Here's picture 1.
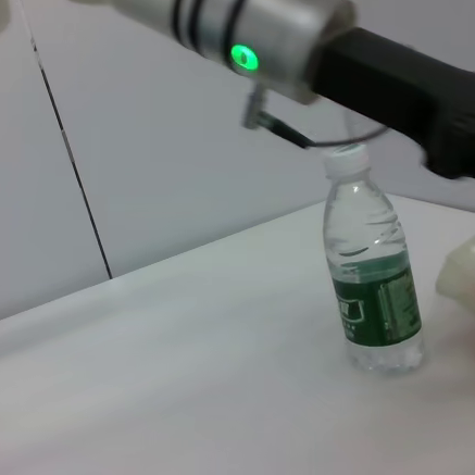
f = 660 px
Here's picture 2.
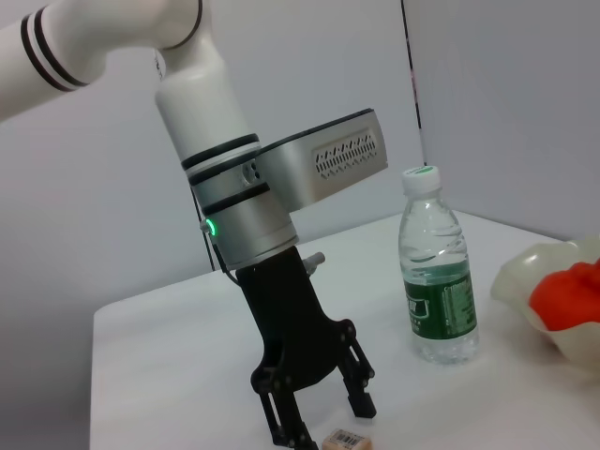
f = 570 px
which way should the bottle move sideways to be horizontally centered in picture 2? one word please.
left

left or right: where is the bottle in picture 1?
right

